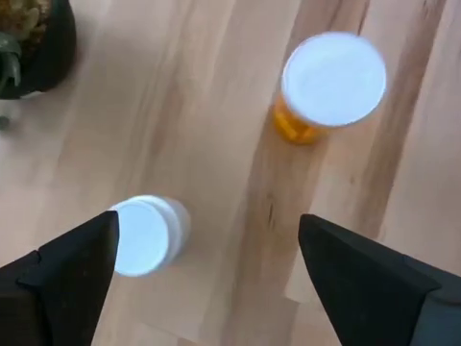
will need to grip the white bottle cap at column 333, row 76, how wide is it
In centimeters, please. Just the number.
4.5
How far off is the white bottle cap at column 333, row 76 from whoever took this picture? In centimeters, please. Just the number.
14.1
